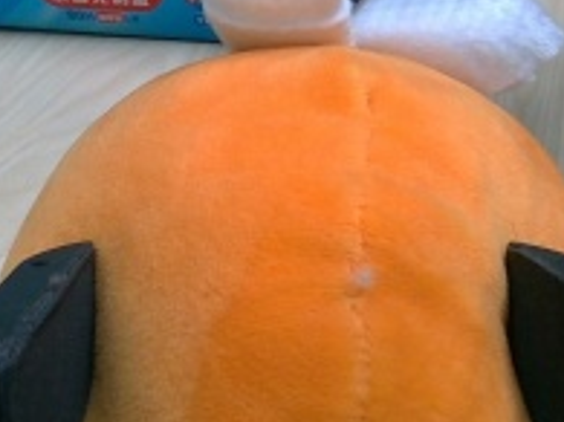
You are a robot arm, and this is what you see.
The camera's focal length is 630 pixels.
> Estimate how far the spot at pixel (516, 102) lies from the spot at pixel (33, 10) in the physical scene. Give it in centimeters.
About 23.3 centimeters apart.
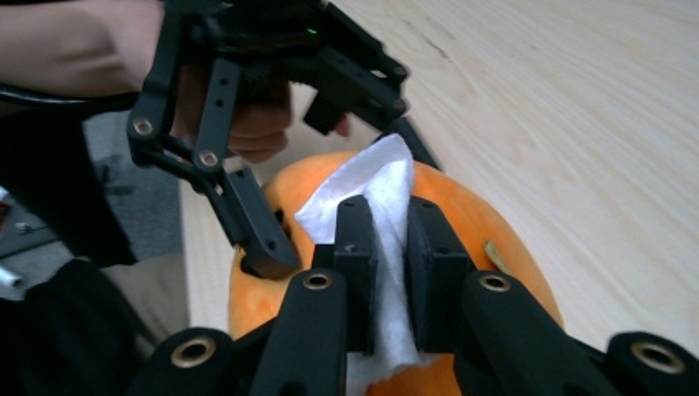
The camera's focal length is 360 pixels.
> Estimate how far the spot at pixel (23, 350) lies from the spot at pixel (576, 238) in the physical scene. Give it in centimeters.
About 34.7 centimeters apart.
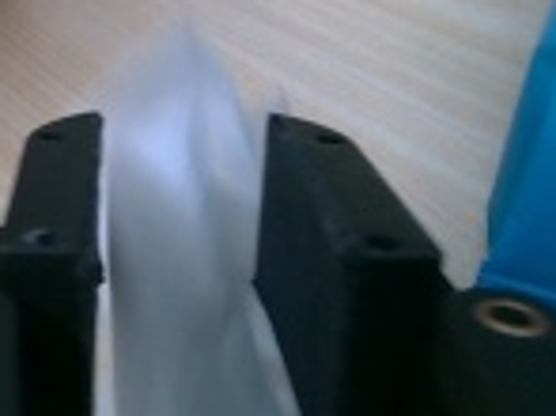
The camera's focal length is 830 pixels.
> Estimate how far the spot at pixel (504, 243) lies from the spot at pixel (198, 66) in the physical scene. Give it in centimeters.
About 7.9 centimeters apart.
